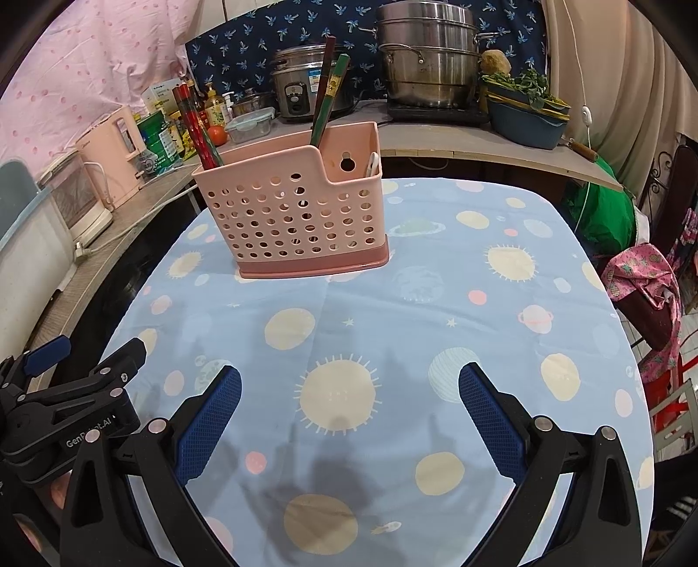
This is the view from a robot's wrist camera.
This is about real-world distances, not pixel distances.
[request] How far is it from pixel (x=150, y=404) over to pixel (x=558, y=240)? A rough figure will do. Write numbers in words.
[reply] twenty-two inches
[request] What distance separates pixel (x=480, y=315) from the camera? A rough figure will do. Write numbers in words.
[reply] nine inches
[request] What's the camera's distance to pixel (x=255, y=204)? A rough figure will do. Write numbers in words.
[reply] nine inches
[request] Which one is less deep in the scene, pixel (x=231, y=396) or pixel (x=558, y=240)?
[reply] pixel (x=231, y=396)
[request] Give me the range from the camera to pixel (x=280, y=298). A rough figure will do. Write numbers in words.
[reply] eleven inches
